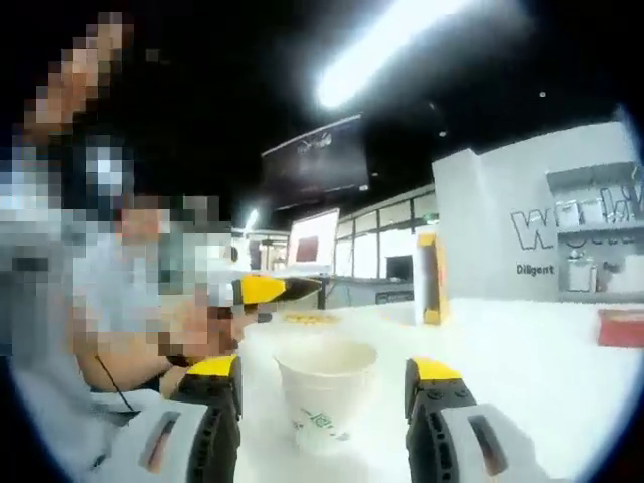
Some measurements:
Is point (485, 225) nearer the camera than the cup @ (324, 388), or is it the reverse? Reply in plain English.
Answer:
Looking at point (485, 225) and the cup @ (324, 388), what sits nearer the lens is the cup @ (324, 388).
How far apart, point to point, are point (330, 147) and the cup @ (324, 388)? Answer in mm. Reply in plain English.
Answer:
The actual distance between point (330, 147) and the cup @ (324, 388) is close to 870 millimeters.
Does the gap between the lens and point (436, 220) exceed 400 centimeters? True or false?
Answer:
False.
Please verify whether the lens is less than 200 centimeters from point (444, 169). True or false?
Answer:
False.
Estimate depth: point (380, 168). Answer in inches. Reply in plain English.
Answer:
The z-distance from the camera to point (380, 168) is 120.8 inches.
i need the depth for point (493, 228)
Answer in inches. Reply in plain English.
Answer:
Looking through the camera, point (493, 228) is about 81.2 inches away.
